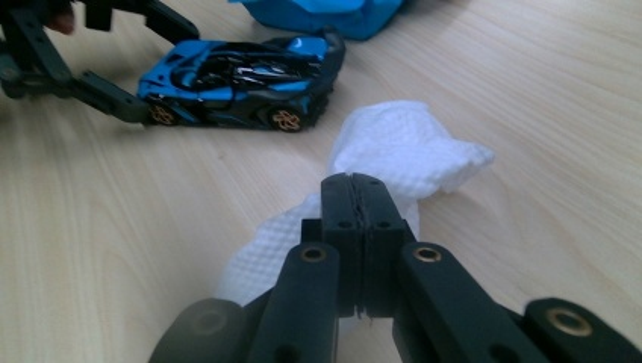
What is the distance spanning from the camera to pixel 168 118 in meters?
0.221

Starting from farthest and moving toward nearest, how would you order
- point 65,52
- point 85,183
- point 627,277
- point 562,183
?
point 65,52, point 85,183, point 562,183, point 627,277

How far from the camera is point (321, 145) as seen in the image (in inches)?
7.87

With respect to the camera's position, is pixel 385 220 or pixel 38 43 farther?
pixel 38 43

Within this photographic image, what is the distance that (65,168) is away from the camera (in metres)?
0.221

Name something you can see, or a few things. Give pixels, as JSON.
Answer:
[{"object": "white paper wipe", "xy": [402, 152]}]

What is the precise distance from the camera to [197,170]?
0.666 ft

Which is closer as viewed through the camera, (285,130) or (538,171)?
(538,171)

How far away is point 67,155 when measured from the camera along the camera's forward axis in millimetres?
228

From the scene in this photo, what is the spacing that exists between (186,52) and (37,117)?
136mm

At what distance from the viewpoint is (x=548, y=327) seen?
0.172 feet

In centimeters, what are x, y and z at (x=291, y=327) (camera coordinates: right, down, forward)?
(-0.4, 2.3, 5.1)

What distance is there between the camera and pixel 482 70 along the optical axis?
0.217 metres

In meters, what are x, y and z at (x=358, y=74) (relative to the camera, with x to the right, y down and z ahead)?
(0.027, -0.075, 0.232)

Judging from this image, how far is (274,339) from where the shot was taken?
0.159ft

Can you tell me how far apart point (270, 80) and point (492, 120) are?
0.134 m

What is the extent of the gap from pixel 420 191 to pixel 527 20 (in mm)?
215

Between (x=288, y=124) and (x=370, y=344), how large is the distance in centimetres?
12.8
